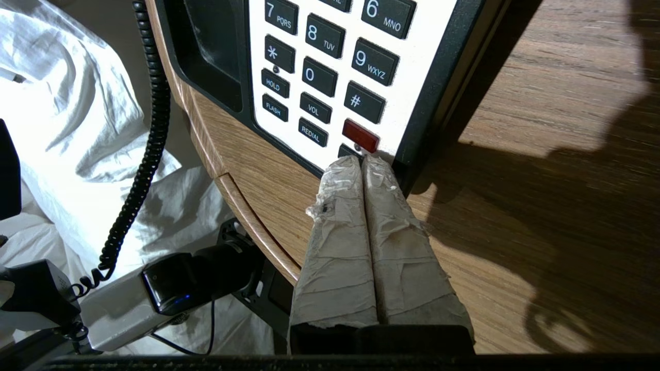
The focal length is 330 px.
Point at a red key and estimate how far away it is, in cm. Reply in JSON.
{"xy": [361, 135], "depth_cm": 11.2}
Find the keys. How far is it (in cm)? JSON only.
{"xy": [319, 78], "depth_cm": 10.9}
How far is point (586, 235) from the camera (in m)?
0.114
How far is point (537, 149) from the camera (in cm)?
11.2
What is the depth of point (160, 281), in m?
0.431
